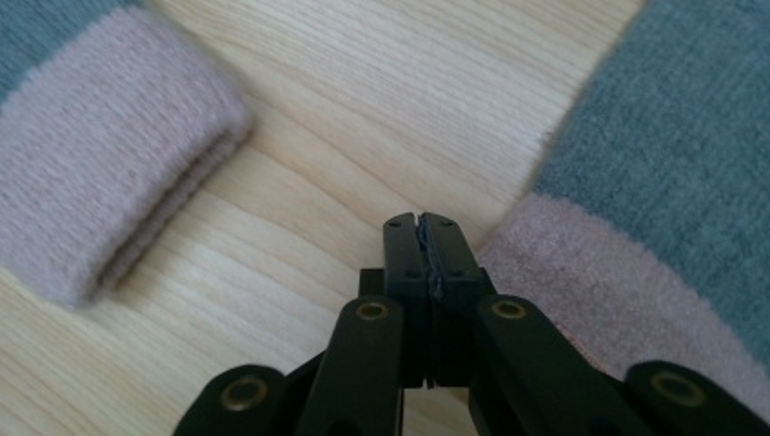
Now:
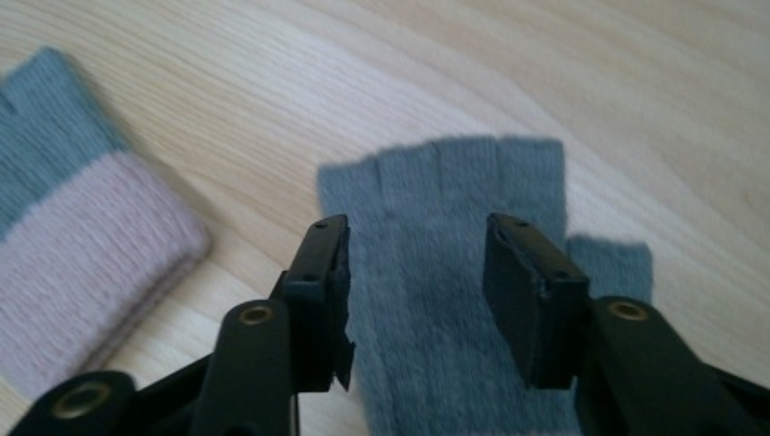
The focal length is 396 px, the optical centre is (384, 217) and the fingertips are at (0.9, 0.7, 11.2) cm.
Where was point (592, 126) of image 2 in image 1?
out of view
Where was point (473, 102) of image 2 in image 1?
out of view
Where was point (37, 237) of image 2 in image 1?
[39, 107]
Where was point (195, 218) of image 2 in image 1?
[234, 88]
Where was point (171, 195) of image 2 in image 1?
[203, 58]
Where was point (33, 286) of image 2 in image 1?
[40, 166]
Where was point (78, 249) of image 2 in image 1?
[93, 120]
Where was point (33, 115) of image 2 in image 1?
out of view
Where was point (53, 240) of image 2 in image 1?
[60, 110]
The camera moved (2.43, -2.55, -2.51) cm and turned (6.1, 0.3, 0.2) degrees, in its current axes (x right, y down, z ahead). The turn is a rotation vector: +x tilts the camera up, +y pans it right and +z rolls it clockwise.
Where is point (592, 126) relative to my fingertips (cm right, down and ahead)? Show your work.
In image 1: out of view, so can't triangulate
Depth by eye: about 15.0 cm
Right of the camera = (x - centre x) * depth / focal length = (592 - 384) * 15.0 / 396 = 7.9 cm
Down from the camera = (y - centre y) * depth / focal length = (126 - 217) * 15.0 / 396 = -3.4 cm
Offset = (right, down, depth) - fingertips = (7.9, -3.4, 15.0) - (0.9, 0.7, 11.2) = (7.0, -4.1, 3.8) cm
Would the fingertips close on that exact spot? no
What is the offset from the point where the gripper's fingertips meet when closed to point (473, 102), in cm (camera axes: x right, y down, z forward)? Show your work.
In image 1: out of view, so can't triangulate
Depth by eye: about 15.6 cm
Right of the camera = (x - centre x) * depth / focal length = (473 - 384) * 15.6 / 396 = 3.5 cm
Down from the camera = (y - centre y) * depth / focal length = (102 - 217) * 15.6 / 396 = -4.5 cm
Offset = (right, down, depth) - fingertips = (3.5, -4.5, 15.6) - (0.9, 0.7, 11.2) = (2.6, -5.2, 4.4) cm
Would the fingertips close on that exact spot? no
